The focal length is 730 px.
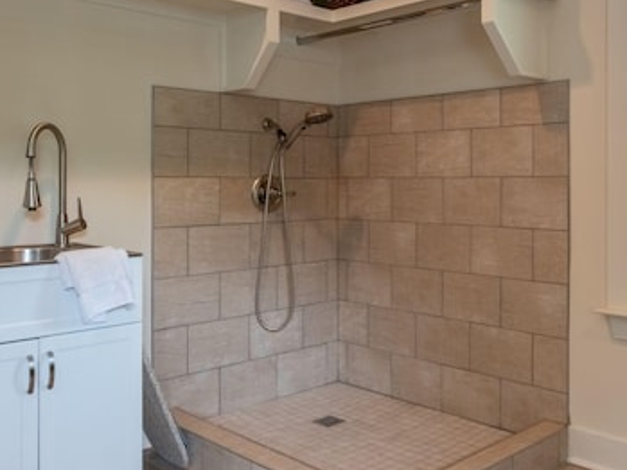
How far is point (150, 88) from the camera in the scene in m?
2.99

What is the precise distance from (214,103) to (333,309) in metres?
1.17

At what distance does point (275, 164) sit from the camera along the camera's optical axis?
3.35 metres

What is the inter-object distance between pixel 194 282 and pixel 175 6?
1139 mm

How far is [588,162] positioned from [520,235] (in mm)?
417

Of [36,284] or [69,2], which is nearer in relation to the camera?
[36,284]

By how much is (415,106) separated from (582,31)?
33.7 inches

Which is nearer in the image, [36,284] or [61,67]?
[36,284]

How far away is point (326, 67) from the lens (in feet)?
11.7

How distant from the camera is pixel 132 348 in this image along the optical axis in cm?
247

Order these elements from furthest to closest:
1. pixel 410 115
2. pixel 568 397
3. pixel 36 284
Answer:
pixel 410 115, pixel 568 397, pixel 36 284

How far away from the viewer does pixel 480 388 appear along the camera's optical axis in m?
3.03

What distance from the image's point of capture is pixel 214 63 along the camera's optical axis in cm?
316

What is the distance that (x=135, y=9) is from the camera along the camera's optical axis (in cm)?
293

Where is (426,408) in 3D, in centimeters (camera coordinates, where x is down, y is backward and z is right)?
(76, -324, 50)

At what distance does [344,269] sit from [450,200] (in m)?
0.75

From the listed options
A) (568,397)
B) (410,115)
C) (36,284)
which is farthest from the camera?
(410,115)

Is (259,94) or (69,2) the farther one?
(259,94)

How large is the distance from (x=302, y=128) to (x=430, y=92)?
0.60 metres

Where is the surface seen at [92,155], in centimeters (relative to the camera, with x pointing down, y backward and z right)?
(-31, -286, -82)

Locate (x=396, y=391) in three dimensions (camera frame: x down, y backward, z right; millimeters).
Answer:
(722, -3390, 385)

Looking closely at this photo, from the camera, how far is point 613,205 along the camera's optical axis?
8.28 feet

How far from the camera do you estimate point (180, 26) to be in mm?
3053
